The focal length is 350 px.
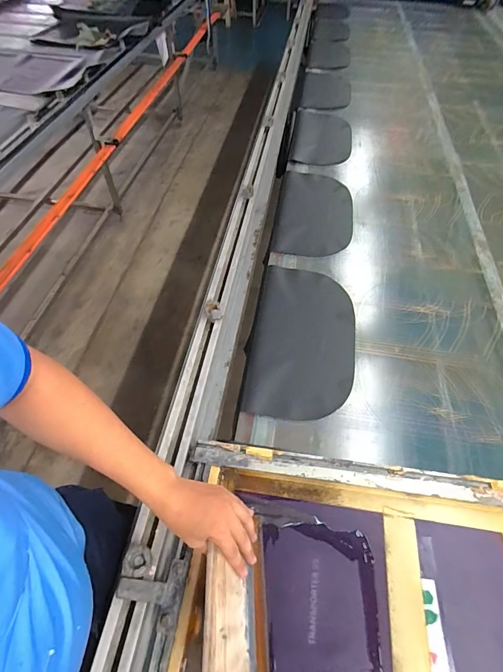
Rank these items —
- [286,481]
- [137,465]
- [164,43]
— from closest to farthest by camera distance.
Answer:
[137,465], [286,481], [164,43]

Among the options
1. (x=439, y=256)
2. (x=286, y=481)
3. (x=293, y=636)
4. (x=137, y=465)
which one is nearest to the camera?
(x=137, y=465)

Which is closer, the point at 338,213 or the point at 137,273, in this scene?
the point at 338,213

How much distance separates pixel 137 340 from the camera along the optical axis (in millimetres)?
1689

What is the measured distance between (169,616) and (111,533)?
149mm

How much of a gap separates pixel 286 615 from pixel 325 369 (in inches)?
16.63

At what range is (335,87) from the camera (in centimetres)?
148.8

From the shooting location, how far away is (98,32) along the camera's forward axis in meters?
1.749

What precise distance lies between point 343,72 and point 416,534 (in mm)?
1821

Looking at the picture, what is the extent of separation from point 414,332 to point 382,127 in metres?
0.959

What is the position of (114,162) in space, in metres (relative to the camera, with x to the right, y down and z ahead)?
(-0.927, -1.171, 2.377)

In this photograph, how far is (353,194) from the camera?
1.096 m

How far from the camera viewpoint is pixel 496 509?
0.537 metres

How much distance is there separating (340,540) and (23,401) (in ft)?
1.578

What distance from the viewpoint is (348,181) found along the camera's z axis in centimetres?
113.3

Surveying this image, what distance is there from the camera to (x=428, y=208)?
105.3 centimetres

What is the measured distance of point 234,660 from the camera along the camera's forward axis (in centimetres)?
40.9

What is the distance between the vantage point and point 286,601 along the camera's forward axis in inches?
20.10

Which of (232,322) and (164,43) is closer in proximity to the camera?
(232,322)

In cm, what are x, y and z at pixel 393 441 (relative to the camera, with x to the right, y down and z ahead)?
(27.0, 19.9, 66.9)

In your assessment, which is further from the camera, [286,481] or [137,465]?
[286,481]

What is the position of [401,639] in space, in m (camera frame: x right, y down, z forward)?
(0.200, 0.403, 0.468)

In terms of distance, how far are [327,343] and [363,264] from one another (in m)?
0.280
